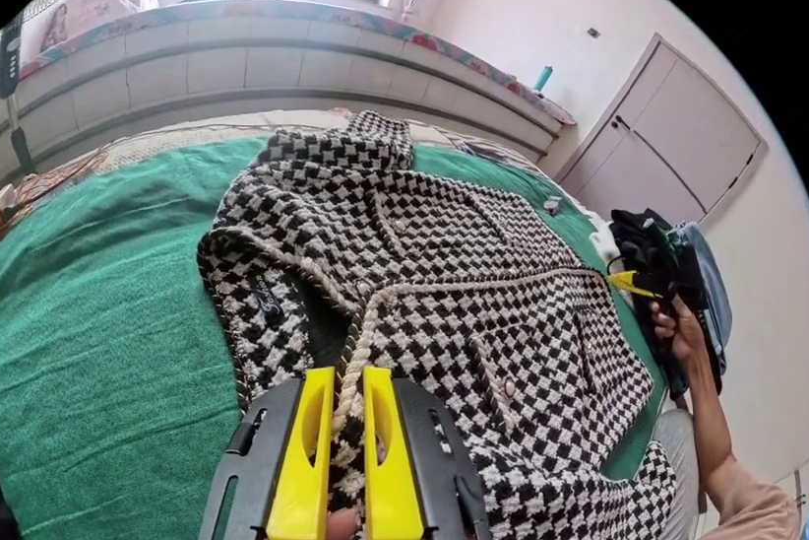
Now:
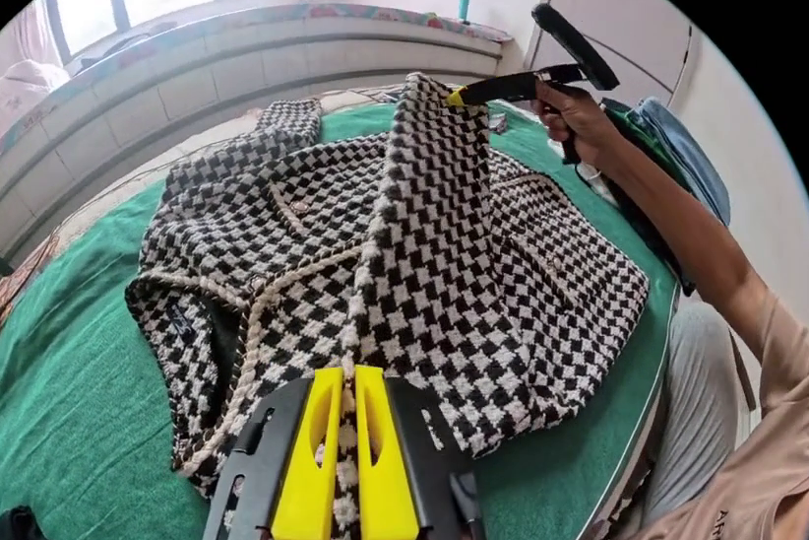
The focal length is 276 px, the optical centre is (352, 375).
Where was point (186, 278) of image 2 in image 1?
[278, 251]
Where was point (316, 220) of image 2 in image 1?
[412, 244]
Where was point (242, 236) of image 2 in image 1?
[344, 231]
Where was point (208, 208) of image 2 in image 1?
[308, 188]
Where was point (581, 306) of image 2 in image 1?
[601, 393]
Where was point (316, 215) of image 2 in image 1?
[412, 239]
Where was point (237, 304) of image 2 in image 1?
[339, 302]
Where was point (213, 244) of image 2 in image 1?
[322, 228]
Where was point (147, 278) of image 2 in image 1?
[234, 233]
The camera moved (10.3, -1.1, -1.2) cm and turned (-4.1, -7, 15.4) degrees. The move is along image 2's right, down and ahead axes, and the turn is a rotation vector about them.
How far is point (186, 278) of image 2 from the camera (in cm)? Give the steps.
In image 1: (278, 251)
Lens distortion: too large to triangulate
Estimated depth ~ 24.4 cm
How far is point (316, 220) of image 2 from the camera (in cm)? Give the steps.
In image 1: (412, 244)
Lens distortion: too large to triangulate
Estimated depth ~ 29.0 cm
